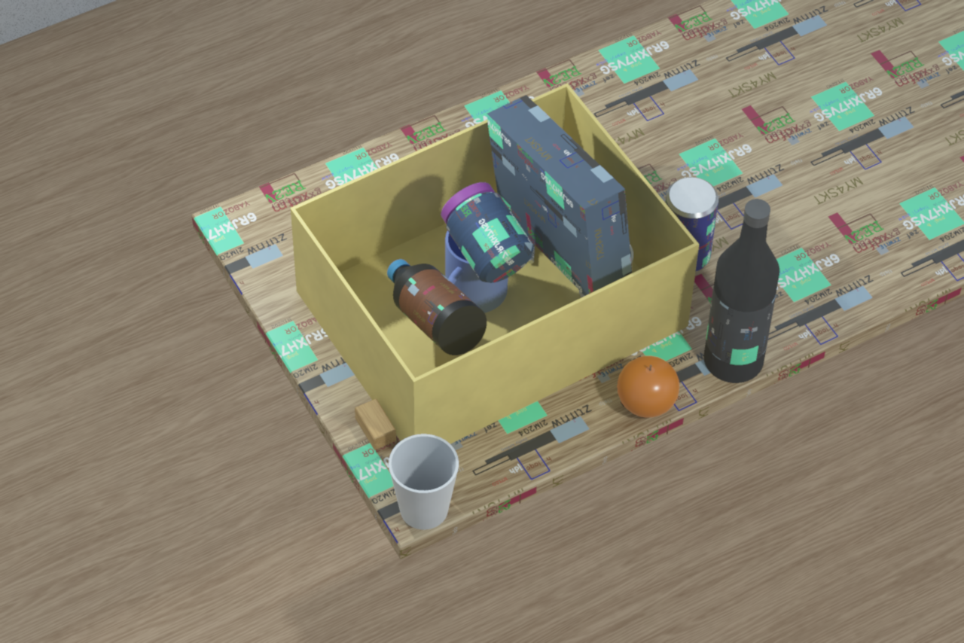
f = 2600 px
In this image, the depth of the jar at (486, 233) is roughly 3.14 metres.
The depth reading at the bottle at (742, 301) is 3.10 metres.
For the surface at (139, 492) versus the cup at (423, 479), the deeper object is the surface at (139, 492).
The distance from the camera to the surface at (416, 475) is 3.11 metres.
